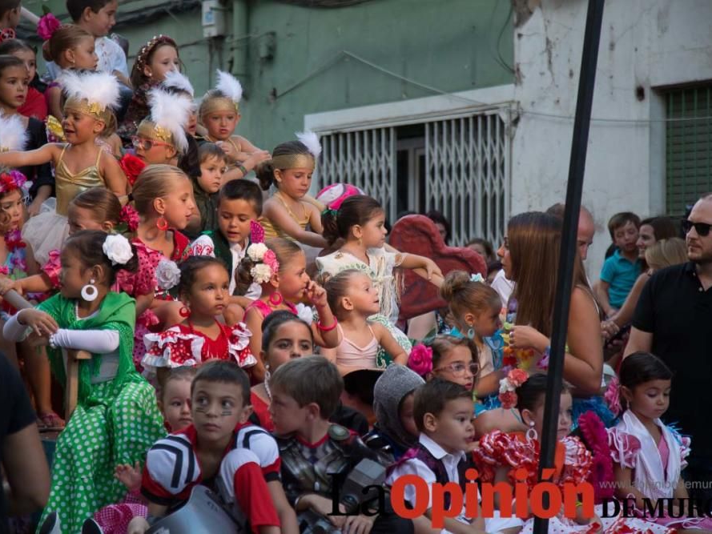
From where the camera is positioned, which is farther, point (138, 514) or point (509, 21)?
point (509, 21)

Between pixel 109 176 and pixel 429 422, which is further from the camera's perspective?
pixel 109 176

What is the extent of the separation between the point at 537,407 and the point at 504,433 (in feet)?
0.65

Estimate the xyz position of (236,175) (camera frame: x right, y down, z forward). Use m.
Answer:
(-0.80, -0.61, 9.05)

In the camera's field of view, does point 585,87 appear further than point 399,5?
No

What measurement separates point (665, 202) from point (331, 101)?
14.6ft

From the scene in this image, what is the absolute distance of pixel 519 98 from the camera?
1389 cm

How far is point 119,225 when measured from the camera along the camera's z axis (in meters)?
7.36

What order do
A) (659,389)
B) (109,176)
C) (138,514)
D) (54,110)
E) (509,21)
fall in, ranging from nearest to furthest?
1. (138,514)
2. (659,389)
3. (109,176)
4. (54,110)
5. (509,21)

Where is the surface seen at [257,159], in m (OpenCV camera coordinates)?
(-0.67, -0.73, 9.21)

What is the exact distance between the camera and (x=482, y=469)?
6.05 m

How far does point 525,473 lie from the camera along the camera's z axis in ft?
19.4

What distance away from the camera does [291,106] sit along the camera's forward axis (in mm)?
16155

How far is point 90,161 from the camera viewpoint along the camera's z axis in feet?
26.5

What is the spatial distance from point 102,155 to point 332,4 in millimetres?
7997

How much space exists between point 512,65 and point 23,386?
10909 mm

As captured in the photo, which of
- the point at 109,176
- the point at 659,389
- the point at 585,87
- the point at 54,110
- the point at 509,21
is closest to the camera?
the point at 585,87

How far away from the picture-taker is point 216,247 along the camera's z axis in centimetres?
778

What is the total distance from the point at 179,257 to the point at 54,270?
0.75 meters

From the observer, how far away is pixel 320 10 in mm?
15812

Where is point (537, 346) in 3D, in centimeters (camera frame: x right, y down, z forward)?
(81, 35, 604)

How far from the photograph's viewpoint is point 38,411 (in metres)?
6.79

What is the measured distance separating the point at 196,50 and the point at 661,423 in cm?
1166
